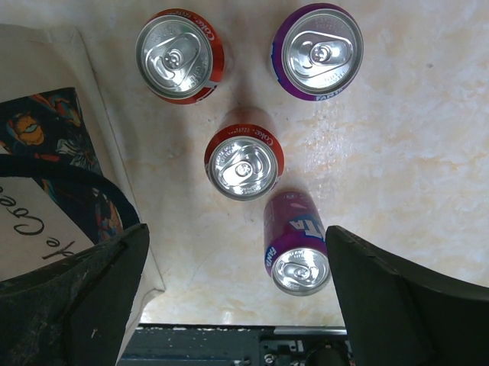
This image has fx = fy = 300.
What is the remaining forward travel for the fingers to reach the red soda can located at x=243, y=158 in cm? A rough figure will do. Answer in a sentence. The approach-axis offset between the TCP and the red soda can located at x=243, y=158 is 8 cm.
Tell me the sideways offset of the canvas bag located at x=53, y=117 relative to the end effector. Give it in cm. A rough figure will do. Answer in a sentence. Lining my fingers up with the canvas bag located at x=53, y=117 takes a sideways move of 15 cm left.
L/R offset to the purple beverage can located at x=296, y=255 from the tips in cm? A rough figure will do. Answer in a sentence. The left-right offset of the purple beverage can located at x=296, y=255 with respect to the end effector is 5 cm right.
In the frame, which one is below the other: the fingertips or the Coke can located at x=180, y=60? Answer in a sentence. The fingertips appear below the Coke can located at x=180, y=60 in the frame.
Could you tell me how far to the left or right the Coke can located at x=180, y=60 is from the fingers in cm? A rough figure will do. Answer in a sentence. The sideways correction needed to align the end effector with the Coke can located at x=180, y=60 is 4 cm left.
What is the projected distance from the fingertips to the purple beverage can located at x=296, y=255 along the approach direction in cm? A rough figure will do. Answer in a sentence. The fingertips would draw even with the purple beverage can located at x=296, y=255 after a forward move of 4 cm.
